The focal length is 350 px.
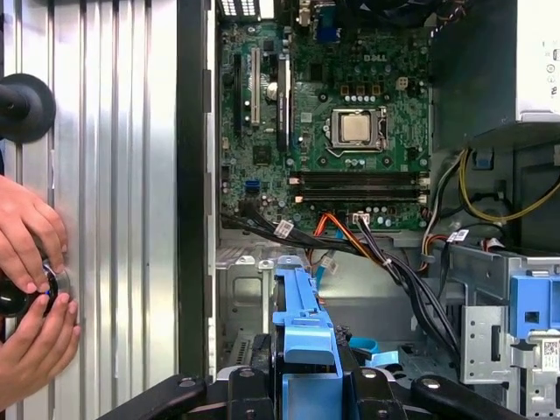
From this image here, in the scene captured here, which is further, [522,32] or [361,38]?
[361,38]

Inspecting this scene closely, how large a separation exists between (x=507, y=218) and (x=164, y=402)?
378 millimetres

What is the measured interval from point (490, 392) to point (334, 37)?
38.7 centimetres

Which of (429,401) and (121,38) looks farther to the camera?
(121,38)

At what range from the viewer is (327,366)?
12.3cm

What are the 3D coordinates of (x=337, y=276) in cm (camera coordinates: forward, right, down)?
(42.6, 7.0, 7.6)

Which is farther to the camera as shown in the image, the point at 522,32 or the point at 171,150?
the point at 171,150

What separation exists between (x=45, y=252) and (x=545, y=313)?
1.633 feet

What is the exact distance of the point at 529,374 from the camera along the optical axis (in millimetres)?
264

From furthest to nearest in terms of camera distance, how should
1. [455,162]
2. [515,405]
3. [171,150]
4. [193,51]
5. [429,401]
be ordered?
[171,150] > [455,162] > [515,405] > [193,51] > [429,401]

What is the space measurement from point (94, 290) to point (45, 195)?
0.433 ft

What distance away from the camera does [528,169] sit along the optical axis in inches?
15.41

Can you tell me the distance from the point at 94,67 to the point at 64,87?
0.148 feet

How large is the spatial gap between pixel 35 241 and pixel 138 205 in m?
0.123

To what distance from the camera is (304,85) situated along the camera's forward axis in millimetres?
404

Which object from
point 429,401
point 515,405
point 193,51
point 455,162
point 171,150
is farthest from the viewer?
point 171,150

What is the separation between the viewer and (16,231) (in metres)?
0.372

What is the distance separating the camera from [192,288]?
9.87 inches

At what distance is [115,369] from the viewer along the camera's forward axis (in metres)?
0.437

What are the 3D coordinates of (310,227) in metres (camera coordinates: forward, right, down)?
(0.404, 0.035, 0.016)

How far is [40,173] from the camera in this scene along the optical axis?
1.398 ft

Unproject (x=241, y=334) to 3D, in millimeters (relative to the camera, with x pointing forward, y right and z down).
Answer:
(420, -46, 147)

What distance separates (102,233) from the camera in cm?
42.8
